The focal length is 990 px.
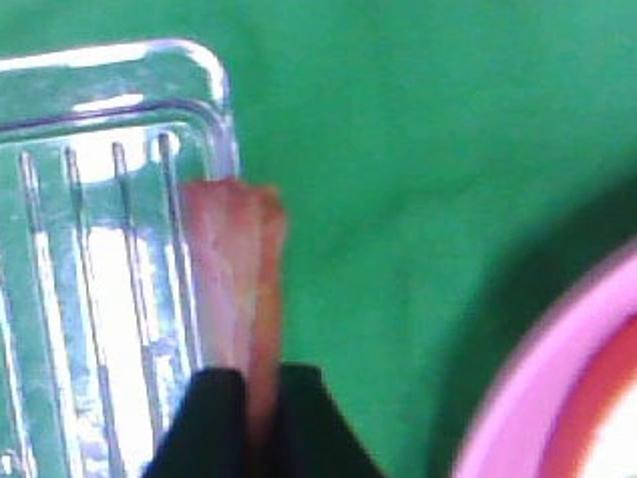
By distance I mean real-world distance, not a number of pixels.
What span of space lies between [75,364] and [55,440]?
2.0cm

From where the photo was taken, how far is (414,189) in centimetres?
23.5

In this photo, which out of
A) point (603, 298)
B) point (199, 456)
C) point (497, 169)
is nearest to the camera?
point (199, 456)

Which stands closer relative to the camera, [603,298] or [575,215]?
[603,298]

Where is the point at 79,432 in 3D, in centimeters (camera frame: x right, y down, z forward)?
(-5.9, 4.7, 24.3)

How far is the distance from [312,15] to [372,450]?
0.11 metres

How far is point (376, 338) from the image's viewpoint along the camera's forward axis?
0.24 meters

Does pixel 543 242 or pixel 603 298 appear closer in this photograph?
pixel 603 298

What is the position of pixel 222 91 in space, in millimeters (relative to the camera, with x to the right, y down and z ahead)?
(-22, -34, 227)

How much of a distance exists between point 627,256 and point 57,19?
0.14 metres

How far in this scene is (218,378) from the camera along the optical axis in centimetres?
11.3

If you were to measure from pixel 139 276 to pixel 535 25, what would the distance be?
0.11m

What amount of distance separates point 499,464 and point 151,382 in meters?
0.08

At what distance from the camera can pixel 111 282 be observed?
9.27 inches

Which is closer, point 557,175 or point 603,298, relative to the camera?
point 603,298

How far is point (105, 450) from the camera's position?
0.803 ft

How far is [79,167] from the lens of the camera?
22.9 centimetres

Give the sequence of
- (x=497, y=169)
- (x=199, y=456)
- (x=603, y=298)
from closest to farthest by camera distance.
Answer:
(x=199, y=456)
(x=603, y=298)
(x=497, y=169)

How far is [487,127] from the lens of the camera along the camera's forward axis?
0.23m

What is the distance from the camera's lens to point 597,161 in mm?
236

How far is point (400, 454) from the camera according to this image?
0.25 meters

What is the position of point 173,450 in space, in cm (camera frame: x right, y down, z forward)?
(-1.4, 2.0, 9.6)

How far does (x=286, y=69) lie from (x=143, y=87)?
0.109ft
